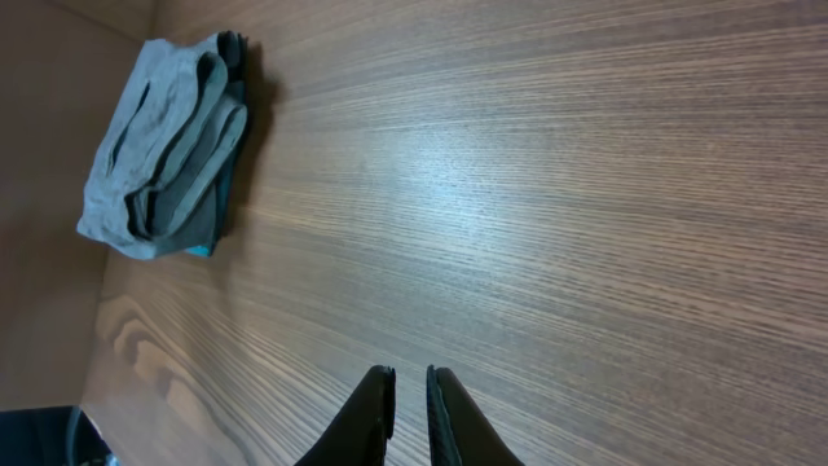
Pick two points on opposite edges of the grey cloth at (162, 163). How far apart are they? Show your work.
Actual span ≈ 24.6 cm
Edge pixels: (136, 258), (196, 46)
Span in pixels = sqrt((196 - 136)^2 + (258 - 46)^2) = 220 px
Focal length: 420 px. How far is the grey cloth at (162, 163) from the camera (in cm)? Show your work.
Depth = focal length * actual span / span in pixels = 420 * 24.6 / 220 = 47.0 cm
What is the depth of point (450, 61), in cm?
33.0
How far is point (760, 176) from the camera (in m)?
0.205
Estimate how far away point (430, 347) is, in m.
0.311
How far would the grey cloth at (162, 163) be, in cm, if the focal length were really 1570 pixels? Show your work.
Depth = focal length * actual span / span in pixels = 1570 * 24.6 / 220 = 175.6 cm
